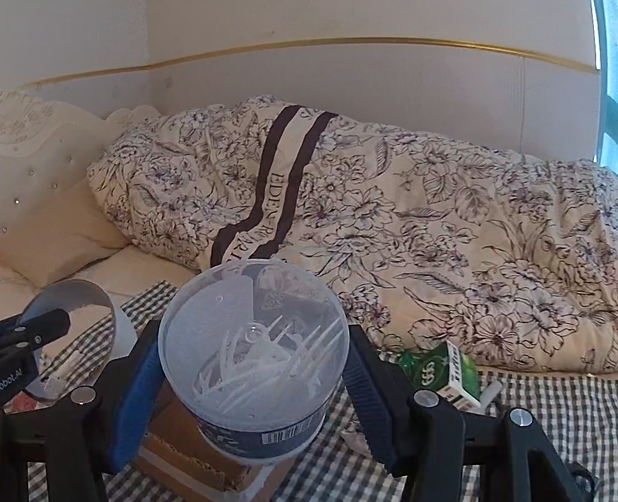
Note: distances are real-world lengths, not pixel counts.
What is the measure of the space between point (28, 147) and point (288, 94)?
3.551 ft

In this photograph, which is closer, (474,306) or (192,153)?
(474,306)

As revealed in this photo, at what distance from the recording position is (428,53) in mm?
1063

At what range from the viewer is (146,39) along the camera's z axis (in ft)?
4.798

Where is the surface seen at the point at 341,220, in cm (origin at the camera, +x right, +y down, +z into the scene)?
(7.7, -7.1, 82.1)

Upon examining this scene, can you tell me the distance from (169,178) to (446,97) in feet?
3.229

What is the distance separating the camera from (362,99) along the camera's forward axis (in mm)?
1231

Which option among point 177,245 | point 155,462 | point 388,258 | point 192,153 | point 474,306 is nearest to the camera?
point 155,462

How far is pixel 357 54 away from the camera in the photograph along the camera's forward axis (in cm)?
116.3

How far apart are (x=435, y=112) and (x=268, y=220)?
763mm

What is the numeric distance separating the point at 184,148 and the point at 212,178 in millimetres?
140

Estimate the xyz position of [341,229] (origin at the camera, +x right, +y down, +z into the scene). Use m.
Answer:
(0.075, -0.050, 0.804)

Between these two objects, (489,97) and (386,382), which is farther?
(489,97)

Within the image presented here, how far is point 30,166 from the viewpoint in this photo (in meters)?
0.975

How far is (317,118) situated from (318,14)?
569mm

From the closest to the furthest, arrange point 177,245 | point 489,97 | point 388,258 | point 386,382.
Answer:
point 386,382 → point 388,258 → point 177,245 → point 489,97

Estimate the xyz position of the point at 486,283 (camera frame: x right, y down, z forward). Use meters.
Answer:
(0.339, 0.063, 0.600)

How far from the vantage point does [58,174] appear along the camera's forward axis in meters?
1.091

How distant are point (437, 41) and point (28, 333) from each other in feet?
4.432

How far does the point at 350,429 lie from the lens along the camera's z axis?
1.435ft

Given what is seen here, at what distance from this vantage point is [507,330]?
51.4cm

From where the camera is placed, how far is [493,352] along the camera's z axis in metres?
0.513

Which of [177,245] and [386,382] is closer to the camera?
[386,382]
